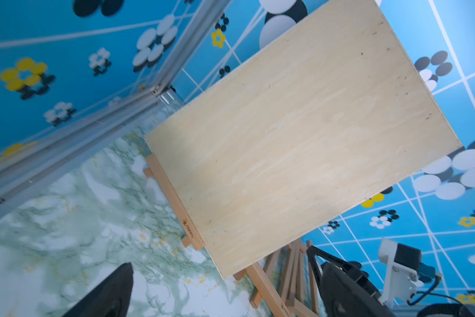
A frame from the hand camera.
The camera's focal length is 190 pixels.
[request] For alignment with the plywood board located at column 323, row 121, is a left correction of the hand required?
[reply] no
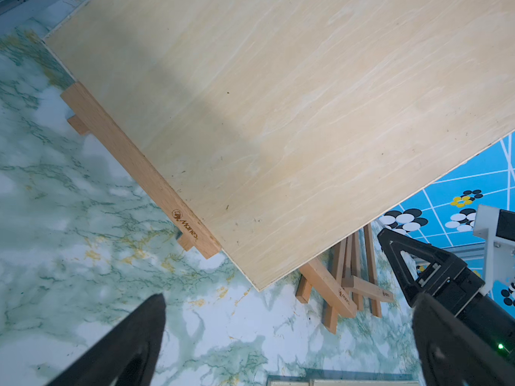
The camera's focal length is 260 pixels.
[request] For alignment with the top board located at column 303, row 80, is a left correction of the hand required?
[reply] no
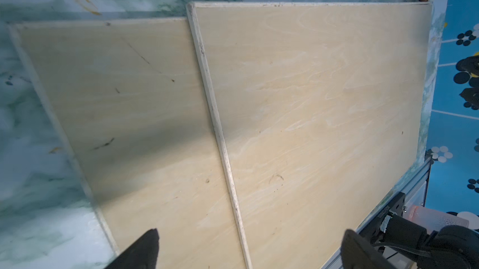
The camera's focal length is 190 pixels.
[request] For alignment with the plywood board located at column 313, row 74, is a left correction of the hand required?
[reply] no
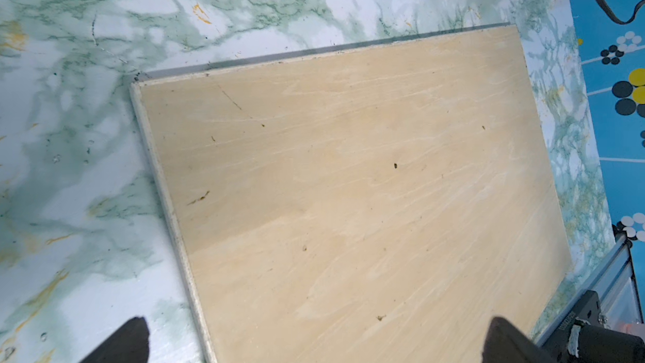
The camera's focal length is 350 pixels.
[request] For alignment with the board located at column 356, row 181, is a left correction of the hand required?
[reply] no
